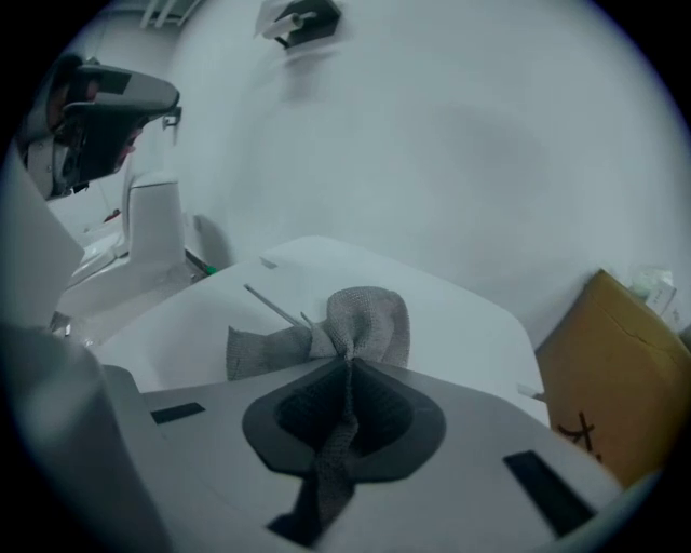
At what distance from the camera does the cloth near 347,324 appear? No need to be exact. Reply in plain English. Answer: The estimated depth of the cloth near 347,324 from the camera is 12 cm.
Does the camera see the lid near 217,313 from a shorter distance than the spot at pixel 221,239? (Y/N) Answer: Y.
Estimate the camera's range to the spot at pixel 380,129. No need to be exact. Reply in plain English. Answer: The distance between the lens and the spot at pixel 380,129 is 26 cm.
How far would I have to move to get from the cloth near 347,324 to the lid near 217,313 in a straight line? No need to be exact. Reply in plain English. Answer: The actual distance between the cloth near 347,324 and the lid near 217,313 is close to 13 cm.
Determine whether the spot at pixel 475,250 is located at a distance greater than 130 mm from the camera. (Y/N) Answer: Y.
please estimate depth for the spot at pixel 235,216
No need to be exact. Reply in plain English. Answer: In this image, the depth of the spot at pixel 235,216 is roughly 57 cm.
